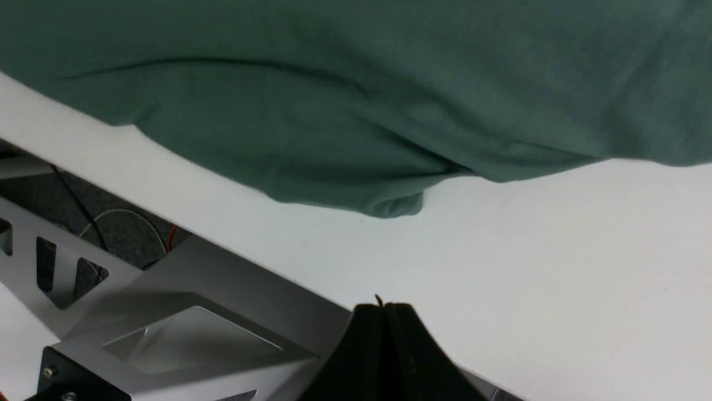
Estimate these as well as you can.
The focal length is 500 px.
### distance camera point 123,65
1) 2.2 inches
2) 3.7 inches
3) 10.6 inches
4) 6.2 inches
3

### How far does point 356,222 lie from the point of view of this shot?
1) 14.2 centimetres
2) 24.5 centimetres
2

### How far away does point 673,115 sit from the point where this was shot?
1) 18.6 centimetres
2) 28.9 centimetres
1

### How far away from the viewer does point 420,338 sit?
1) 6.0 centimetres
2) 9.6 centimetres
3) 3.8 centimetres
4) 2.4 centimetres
2

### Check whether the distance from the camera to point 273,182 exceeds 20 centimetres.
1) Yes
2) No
1

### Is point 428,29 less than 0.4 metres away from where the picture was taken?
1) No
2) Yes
2

